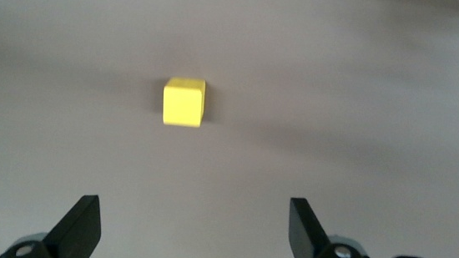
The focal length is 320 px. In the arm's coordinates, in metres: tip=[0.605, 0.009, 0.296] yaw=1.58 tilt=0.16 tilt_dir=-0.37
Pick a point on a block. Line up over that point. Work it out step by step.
Block: pixel (184, 94)
Going straight down, the gripper lands at: (222, 74)
Error right in the image ≈ -0.046 m
Error up in the image ≈ -0.016 m
Image right, in the arm's axes = (cos(yaw), sin(yaw)) = (cos(1.58), sin(1.58)) = (-0.009, 1.000)
Image up, in the arm's axes = (-sin(yaw), cos(yaw)) = (-1.000, -0.009)
Move = error right · image right + error up · image up = -0.046 · (-0.009, 1.000) + (-0.016) · (-1.000, -0.009) = (0.016, -0.046) m
Goal = tip + move = (0.605, 0.009) + (0.016, -0.046) = (0.621, -0.037) m
Distance to move = √(0.016² + (-0.046)²) = 0.049 m
Lined up before moving (within 0.02 m)? 0.049 ≥ 0.02, so no
